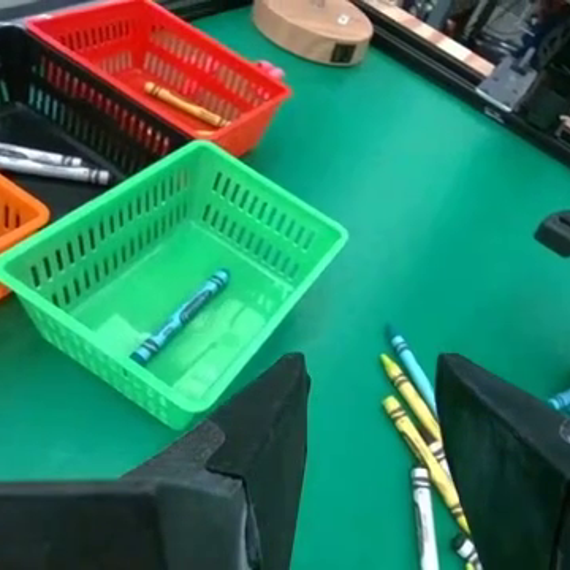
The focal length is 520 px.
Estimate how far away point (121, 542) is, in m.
0.04
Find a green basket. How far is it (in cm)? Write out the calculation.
Position in the image: (273, 220)
Opposite edges: (79, 364), (243, 161)
Size in the image = sqrt((243 - 79)^2 + (364 - 161)^2) = 261 px
Physical size ≈ 14.9 cm
Depth = focal length * physical size / size in the image = 520 * 14.9 / 261 = 29.7 cm
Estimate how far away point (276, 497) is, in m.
0.07
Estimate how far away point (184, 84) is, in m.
0.43
